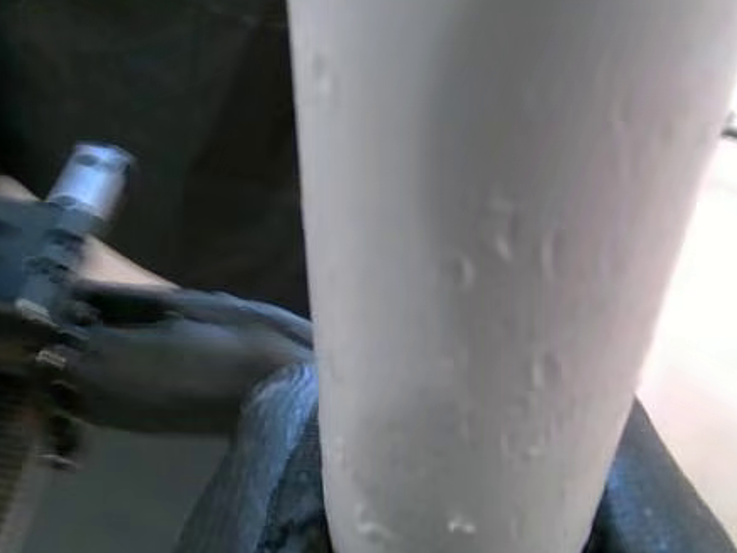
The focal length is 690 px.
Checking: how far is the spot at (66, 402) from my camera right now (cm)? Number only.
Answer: 15.3
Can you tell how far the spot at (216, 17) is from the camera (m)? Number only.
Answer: 0.767
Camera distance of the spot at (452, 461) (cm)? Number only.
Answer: 5.5
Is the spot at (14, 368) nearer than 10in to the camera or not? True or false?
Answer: true
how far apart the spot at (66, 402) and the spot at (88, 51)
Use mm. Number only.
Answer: 781
